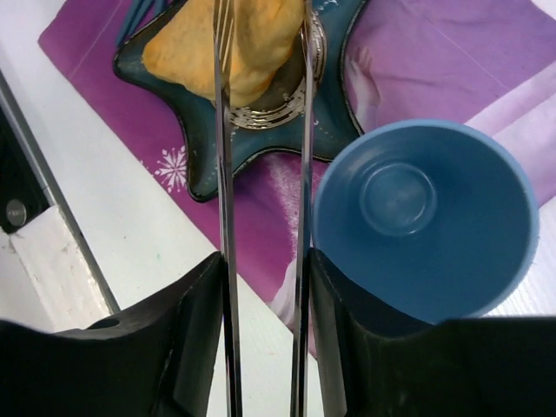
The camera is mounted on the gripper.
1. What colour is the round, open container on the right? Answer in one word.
Blue
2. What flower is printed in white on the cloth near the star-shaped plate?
The white print on the cloth near the plate is a snowflake, not a flower.
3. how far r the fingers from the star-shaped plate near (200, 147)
15.2 cm, roughly.
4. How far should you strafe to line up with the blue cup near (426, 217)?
Something like 11.3 cm right.
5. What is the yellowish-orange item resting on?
The yellowish-orange item is resting on a dark star-shaped plate.
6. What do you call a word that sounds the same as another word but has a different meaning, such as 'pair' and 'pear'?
Such a word is called a homophone.
